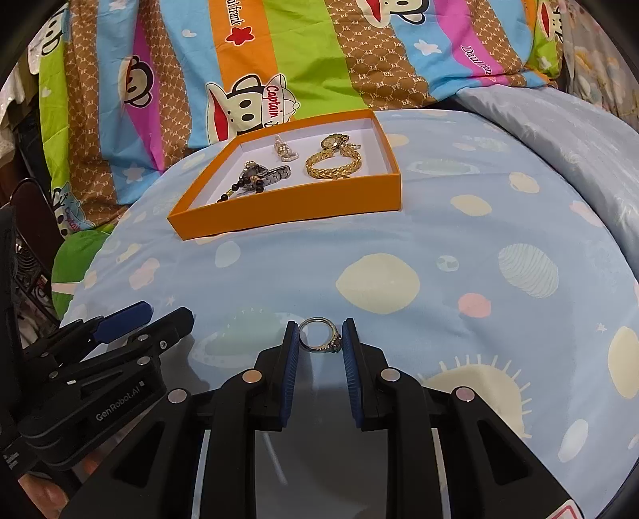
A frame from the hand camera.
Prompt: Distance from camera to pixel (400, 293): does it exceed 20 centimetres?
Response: no

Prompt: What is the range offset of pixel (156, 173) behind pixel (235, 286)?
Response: 37.2 centimetres

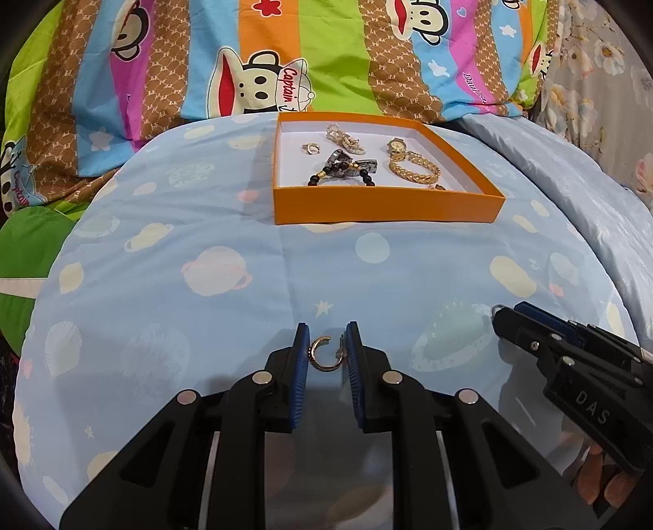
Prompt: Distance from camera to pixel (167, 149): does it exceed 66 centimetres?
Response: no

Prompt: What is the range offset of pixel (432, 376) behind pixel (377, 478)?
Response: 3.4 centimetres

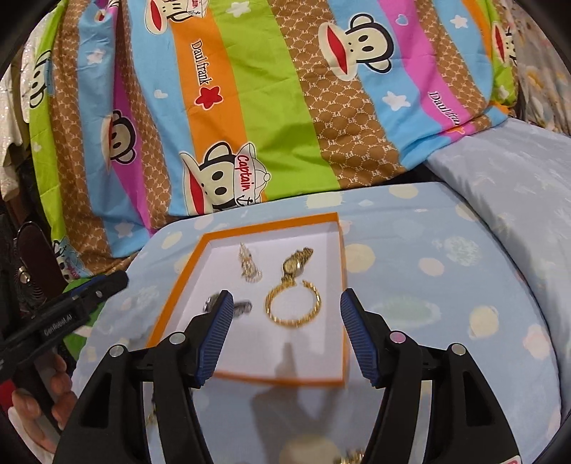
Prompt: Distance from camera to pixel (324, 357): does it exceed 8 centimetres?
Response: yes

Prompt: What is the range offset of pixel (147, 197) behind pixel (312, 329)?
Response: 34.9 centimetres

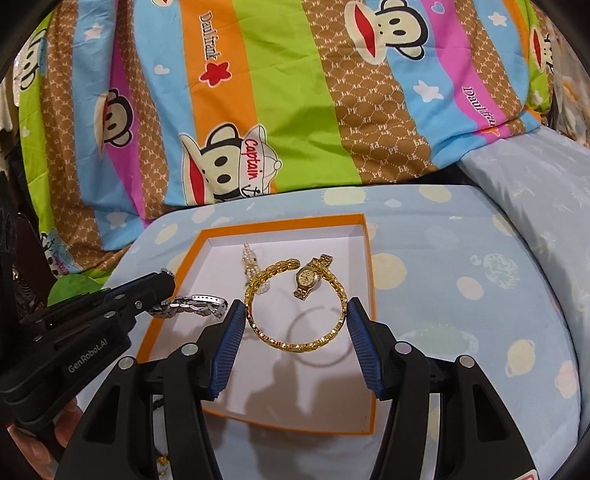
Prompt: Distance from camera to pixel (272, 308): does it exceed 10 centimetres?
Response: yes

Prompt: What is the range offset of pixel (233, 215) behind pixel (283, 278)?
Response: 11.1 centimetres

